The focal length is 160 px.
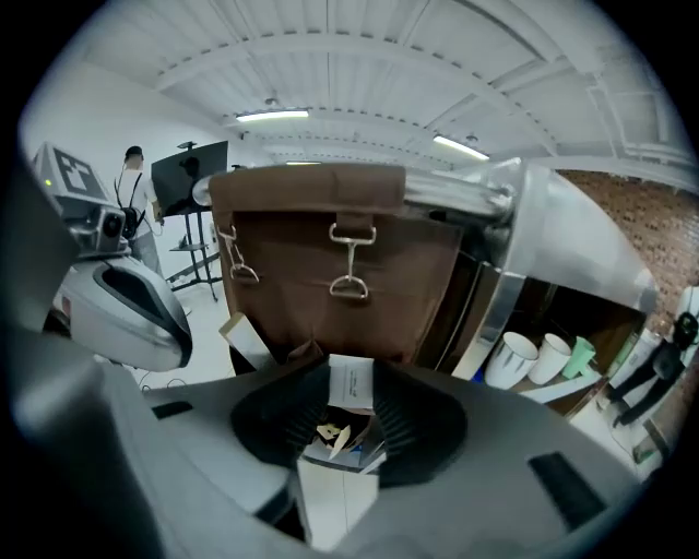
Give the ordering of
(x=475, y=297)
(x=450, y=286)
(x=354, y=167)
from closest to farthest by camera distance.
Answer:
(x=354, y=167), (x=475, y=297), (x=450, y=286)

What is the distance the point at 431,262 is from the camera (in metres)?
0.125

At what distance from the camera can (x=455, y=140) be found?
2.010 meters

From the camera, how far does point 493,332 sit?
106 mm

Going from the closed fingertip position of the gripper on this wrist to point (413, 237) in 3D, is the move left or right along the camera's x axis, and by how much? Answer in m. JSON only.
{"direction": "right", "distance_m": 0.054}

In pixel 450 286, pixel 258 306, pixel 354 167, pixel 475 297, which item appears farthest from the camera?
pixel 258 306

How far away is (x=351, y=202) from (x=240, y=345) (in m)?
0.179

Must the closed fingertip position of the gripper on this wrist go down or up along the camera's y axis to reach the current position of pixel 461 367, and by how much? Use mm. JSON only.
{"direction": "down", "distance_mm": 30}

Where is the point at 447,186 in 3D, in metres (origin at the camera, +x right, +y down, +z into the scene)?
(0.061, -0.058, 0.088)

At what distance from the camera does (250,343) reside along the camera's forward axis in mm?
161

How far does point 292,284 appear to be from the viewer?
14.6 centimetres

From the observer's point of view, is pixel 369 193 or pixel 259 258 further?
pixel 259 258

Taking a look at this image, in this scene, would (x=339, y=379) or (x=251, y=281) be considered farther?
(x=251, y=281)

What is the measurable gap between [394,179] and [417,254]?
60mm

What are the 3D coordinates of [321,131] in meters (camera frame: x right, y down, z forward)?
(-0.695, -3.441, 3.089)

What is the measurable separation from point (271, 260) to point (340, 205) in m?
0.080

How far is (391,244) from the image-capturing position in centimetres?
12.0

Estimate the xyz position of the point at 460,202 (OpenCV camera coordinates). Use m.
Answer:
(0.071, -0.049, 0.090)

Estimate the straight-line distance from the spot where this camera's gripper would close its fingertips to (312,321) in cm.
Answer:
6.7

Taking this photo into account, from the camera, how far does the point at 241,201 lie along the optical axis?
10.1cm

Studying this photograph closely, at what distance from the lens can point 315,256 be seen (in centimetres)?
12.7

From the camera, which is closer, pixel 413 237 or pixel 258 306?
pixel 413 237

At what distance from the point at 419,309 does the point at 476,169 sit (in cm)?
481.7

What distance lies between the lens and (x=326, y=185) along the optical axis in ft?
0.306

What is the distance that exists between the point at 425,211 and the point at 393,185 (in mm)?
33

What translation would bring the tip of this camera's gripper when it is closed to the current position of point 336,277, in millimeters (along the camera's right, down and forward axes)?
(-5, -53, 28)

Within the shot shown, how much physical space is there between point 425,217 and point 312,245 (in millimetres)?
87
